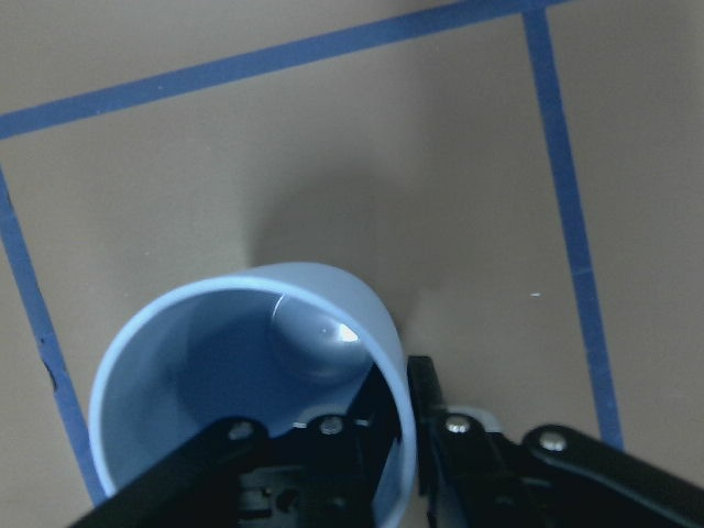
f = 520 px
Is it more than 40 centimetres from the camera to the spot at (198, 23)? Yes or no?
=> no
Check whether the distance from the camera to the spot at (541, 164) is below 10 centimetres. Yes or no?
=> no
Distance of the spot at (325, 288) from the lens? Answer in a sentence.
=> Relative to the camera, the spot at (325, 288) sits at a depth of 16.3 centimetres.
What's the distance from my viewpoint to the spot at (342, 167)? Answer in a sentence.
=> The camera sees the spot at (342, 167) at a depth of 21.6 centimetres.
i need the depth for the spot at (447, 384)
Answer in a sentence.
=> The camera's distance to the spot at (447, 384) comes out to 23.2 centimetres.
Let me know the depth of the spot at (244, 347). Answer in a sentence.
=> The spot at (244, 347) appears at a camera distance of 21.8 centimetres.
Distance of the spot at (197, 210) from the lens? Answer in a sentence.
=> The camera's distance to the spot at (197, 210) comes out to 22.0 centimetres.
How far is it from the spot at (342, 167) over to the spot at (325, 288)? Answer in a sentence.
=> Measured in 3D, the distance from the spot at (342, 167) to the spot at (325, 288) is 7.2 centimetres.
